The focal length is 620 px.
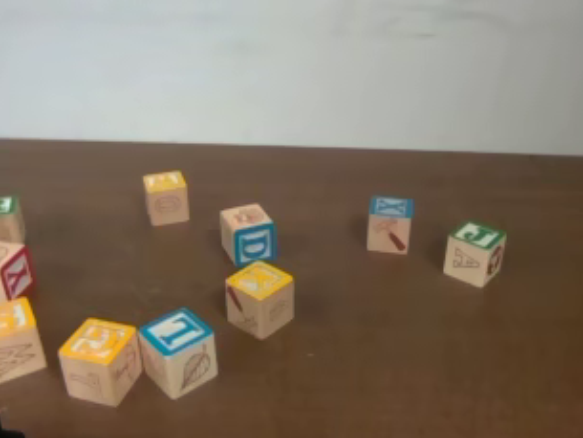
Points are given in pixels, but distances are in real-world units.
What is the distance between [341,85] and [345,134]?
0.171ft

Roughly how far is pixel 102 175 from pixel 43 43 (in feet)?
0.48

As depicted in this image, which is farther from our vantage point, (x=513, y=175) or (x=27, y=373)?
(x=513, y=175)

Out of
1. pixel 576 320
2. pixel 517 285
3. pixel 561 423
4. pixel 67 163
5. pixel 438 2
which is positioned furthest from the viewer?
pixel 67 163

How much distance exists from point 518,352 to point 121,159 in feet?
1.36

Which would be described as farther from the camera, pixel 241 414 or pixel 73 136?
pixel 73 136

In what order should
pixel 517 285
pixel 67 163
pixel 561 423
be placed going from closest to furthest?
1. pixel 561 423
2. pixel 517 285
3. pixel 67 163

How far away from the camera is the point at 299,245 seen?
0.47 m

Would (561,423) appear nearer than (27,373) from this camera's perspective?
Yes

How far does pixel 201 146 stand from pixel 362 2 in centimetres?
21.3

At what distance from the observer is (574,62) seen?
1.911 ft

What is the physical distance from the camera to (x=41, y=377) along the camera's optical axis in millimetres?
349

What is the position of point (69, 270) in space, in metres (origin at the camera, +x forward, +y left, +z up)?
(0.445, 0.157, -0.037)

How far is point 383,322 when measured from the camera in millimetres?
392

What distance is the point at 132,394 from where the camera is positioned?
0.34m

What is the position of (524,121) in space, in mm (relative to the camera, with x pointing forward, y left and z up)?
(615, -234, 98)

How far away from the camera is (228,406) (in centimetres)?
33.0

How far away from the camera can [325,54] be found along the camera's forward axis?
1.948 feet

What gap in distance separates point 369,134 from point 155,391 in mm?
375

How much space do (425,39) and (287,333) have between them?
0.34 meters

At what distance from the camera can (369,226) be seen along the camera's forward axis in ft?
1.52

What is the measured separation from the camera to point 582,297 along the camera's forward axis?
1.361 ft

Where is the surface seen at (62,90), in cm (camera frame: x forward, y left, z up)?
(62.7, 22.9, 12.8)
